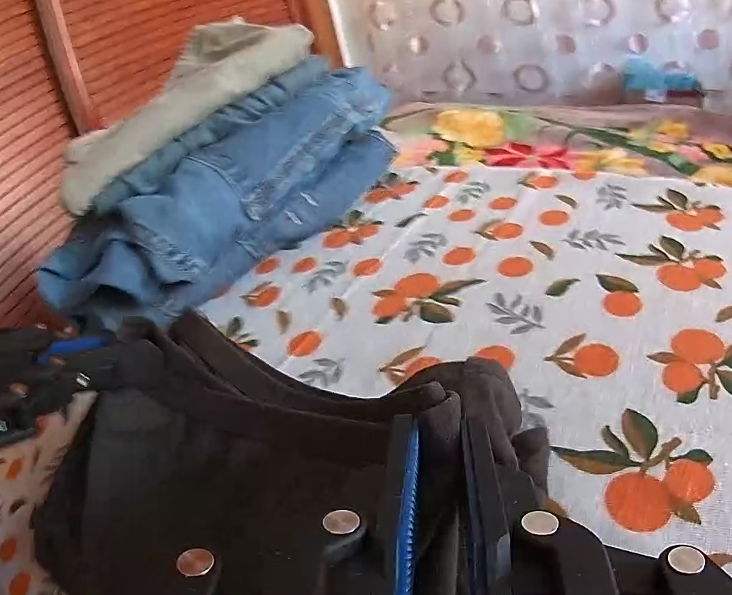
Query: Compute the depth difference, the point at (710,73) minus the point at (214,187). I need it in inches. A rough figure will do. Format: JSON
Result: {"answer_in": 42}
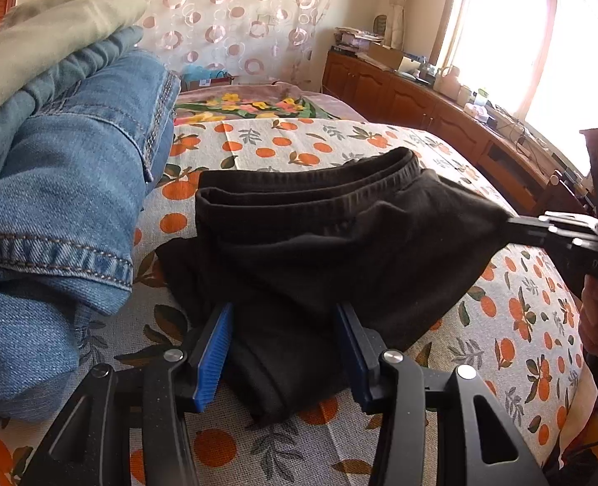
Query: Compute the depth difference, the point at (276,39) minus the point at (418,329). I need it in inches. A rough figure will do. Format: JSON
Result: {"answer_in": 53}
